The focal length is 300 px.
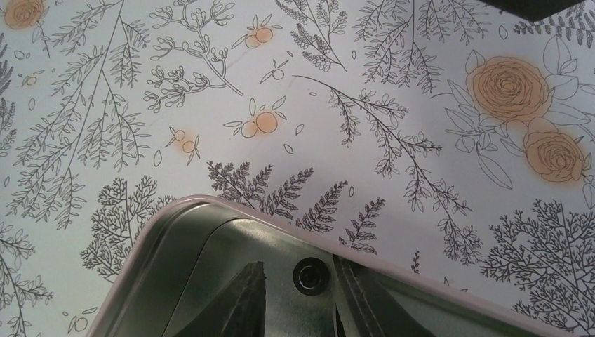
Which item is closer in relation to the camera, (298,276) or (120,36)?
(298,276)

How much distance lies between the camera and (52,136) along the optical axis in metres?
0.169

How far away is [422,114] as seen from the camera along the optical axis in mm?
158

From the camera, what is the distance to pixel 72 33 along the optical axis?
0.190 meters

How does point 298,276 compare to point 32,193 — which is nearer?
point 298,276

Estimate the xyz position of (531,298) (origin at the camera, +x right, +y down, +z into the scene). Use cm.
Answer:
(10.1, 5.5, 12.9)

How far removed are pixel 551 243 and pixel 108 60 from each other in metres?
0.255

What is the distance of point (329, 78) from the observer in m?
0.167

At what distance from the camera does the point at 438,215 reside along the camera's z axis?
142 mm

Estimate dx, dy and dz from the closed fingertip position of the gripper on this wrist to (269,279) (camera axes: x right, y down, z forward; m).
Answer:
(-0.015, 0.016, 0.042)

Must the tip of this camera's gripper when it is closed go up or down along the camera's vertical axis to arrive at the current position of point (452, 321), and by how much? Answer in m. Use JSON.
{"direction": "down", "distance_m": 0.031}

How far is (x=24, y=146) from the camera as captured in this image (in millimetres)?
169

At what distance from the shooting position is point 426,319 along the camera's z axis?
5.05 inches

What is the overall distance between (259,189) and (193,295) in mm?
57

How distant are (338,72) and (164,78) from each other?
10.1 cm

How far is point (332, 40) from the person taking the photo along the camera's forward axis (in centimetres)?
17.5

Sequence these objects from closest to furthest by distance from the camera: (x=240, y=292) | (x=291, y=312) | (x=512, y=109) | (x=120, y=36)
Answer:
(x=240, y=292) < (x=291, y=312) < (x=512, y=109) < (x=120, y=36)

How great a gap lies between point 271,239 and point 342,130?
0.066 metres

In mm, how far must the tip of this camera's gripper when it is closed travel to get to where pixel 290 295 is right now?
46

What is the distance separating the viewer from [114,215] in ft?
0.503

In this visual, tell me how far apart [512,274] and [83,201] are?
0.693ft

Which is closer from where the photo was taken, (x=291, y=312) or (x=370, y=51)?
(x=291, y=312)

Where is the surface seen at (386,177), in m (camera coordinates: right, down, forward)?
(0.044, 0.003, 0.149)

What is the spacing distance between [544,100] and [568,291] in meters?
0.093

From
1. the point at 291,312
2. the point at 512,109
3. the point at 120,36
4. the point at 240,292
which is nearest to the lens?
the point at 240,292

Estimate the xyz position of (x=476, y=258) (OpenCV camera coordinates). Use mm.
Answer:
(80, 39, 135)

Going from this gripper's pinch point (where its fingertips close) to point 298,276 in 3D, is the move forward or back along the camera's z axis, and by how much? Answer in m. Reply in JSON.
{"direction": "forward", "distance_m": 0.041}
